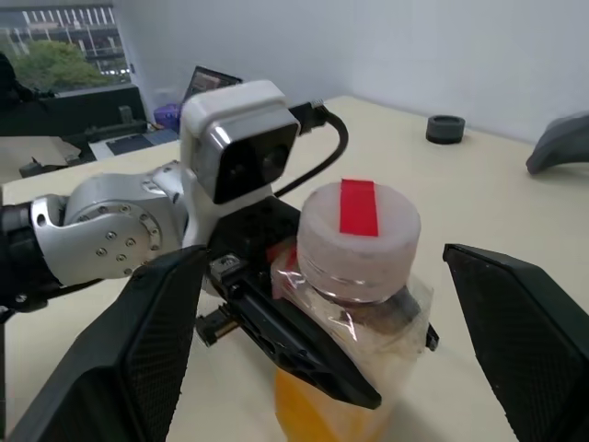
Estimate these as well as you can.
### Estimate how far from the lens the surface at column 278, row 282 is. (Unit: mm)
I'd say 150 millimetres.

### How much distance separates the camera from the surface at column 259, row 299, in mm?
That's 157 millimetres.

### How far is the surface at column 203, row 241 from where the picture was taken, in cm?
19.7 centimetres from the camera.

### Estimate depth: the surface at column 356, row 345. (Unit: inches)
Around 4.9 inches.

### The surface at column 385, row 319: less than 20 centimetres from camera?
yes

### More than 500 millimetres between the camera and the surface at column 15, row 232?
no

